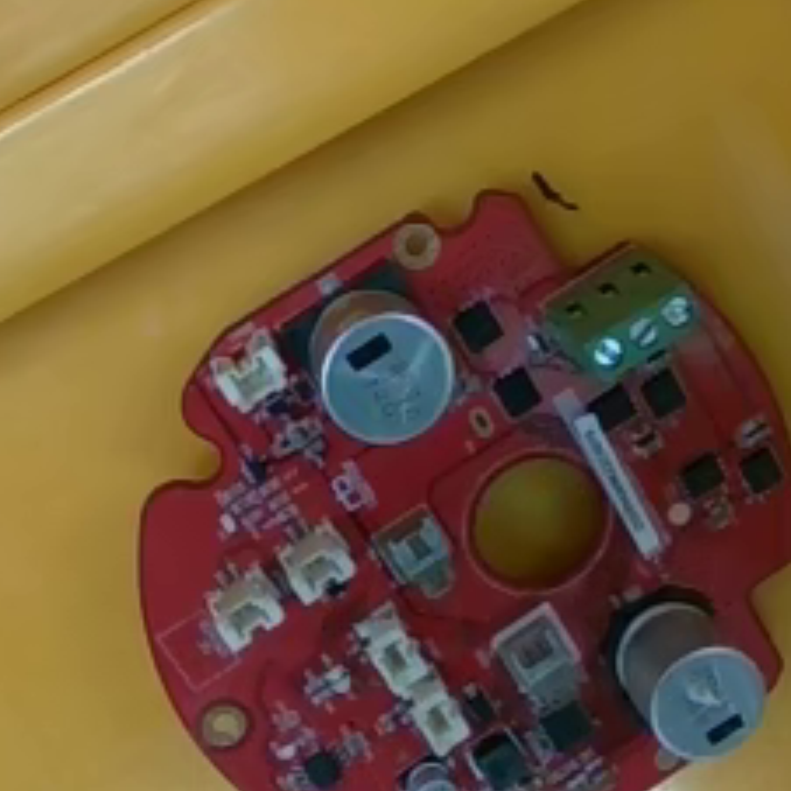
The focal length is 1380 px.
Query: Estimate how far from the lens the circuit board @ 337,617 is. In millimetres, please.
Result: Maybe 184 millimetres.
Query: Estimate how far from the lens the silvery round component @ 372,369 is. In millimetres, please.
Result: Maybe 171 millimetres.
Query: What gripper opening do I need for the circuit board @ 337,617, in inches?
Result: Around 3.5 inches across.
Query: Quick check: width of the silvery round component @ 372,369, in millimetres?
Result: The silvery round component @ 372,369: about 18 millimetres.
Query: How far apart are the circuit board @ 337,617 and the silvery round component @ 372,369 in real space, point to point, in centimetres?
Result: Roughly 3.7 centimetres.
